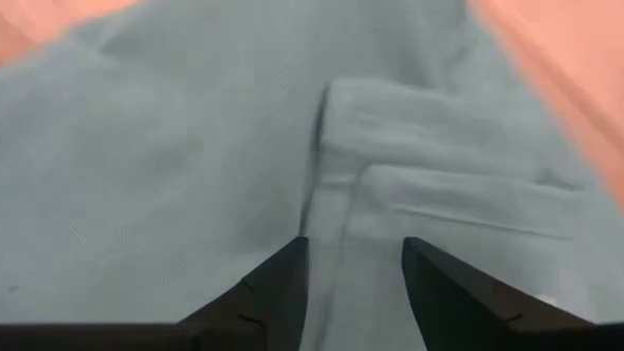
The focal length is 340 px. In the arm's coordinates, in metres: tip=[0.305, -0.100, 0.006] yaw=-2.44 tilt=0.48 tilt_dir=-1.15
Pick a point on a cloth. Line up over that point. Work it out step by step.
Cloth: pixel (180, 145)
Spot straight below the gripper: (357, 250)
Gap right in the picture ≈ -0.055 m
Gap up in the picture ≈ 0.032 m
Picture right, in the arm's axes = (cos(yaw), sin(yaw)) = (cos(-2.44), sin(-2.44)) = (-0.764, -0.645)
Picture up, in the arm's axes = (-sin(yaw), cos(yaw)) = (0.645, -0.764)
Move = gap right * picture right + gap up * picture up = -0.055 * (-0.764, -0.645) + 0.032 * (0.645, -0.764) = (0.063, 0.011) m
New position = tip + move = (0.305, -0.100) + (0.063, 0.011) = (0.368, -0.089) m
Length of the move = sqrt(0.063^2 + 0.011^2) = 0.064 m
Already lined up (within 0.02 m)? 0.064 >= 0.02, so no
